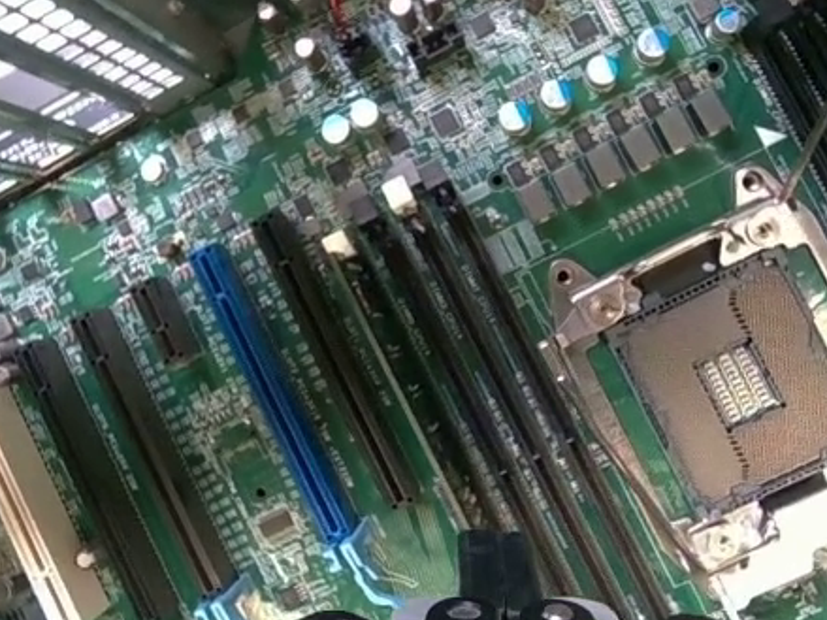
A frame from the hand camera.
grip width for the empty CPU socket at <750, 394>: 0.049 m
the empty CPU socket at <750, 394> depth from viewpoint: 0.202 m
